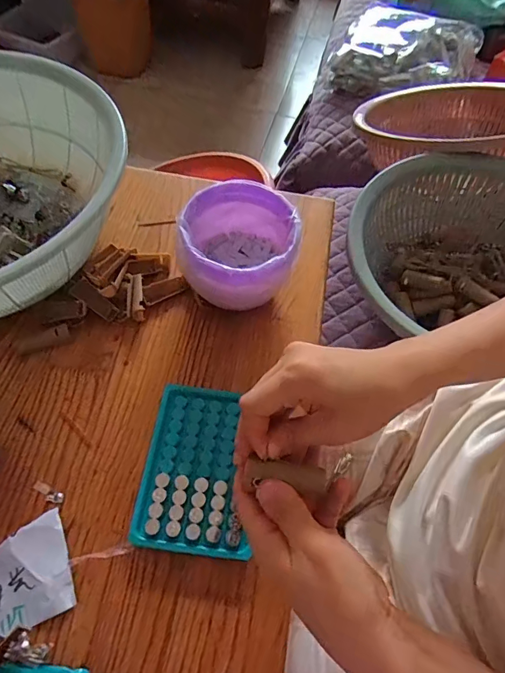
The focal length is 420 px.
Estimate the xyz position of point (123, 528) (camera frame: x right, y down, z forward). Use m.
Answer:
(-0.102, 0.152, 0.335)

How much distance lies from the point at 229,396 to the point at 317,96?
718mm

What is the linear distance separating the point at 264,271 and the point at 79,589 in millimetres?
284

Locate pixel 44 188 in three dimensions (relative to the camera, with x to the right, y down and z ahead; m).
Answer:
(-0.242, -0.172, 0.492)

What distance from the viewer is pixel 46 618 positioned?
298mm

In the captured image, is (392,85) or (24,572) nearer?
(24,572)

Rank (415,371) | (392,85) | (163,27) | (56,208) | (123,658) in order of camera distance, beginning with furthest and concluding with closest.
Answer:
1. (163,27)
2. (392,85)
3. (56,208)
4. (123,658)
5. (415,371)

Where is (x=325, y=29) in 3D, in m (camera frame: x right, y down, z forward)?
(0.286, -1.201, 1.654)

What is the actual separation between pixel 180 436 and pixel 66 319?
0.164 m

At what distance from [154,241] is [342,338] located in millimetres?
268

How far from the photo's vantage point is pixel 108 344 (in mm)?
414

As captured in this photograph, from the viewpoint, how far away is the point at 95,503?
34.5cm

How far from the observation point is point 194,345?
0.424 m

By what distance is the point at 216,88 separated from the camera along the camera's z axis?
1497 millimetres

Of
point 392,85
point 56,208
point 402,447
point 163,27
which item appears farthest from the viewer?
point 163,27

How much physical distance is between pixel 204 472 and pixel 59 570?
126mm

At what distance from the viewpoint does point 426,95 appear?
28.14 inches

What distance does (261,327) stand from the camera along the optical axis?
0.435 meters

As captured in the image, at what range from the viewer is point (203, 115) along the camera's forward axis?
157.9 cm

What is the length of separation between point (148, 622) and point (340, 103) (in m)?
0.877

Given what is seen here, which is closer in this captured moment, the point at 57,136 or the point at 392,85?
the point at 57,136

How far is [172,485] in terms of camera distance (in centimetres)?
34.1
